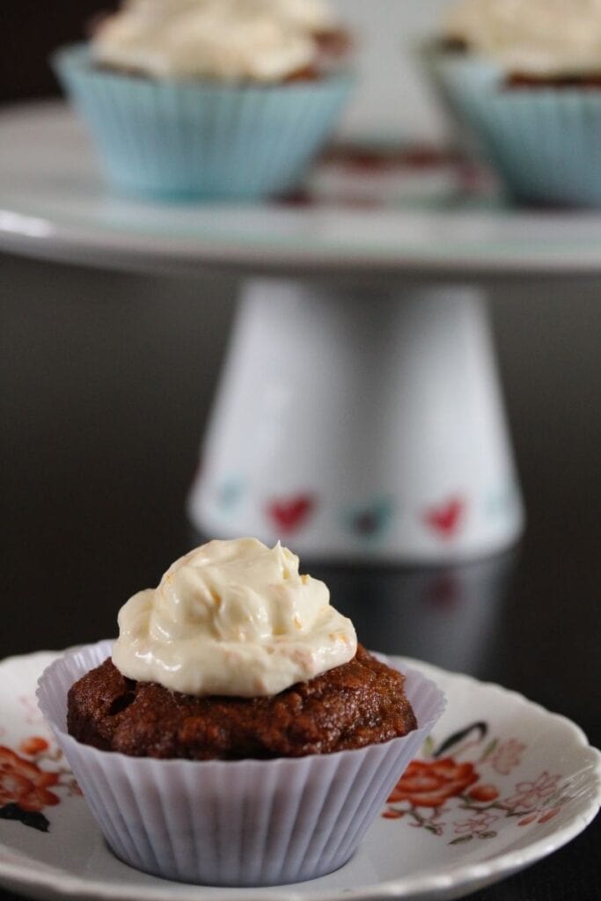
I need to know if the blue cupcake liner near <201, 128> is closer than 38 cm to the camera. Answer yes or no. No.
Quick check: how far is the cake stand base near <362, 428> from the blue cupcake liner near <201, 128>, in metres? The distance is about 0.095 m.
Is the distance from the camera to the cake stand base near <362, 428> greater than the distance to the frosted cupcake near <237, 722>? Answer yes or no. Yes.
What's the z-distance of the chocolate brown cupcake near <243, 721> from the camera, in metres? About 0.430 m from the camera.
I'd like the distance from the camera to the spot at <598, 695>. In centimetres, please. Estimated at 59.5 cm.
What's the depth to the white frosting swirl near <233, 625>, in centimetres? Estimated at 43.7 cm.
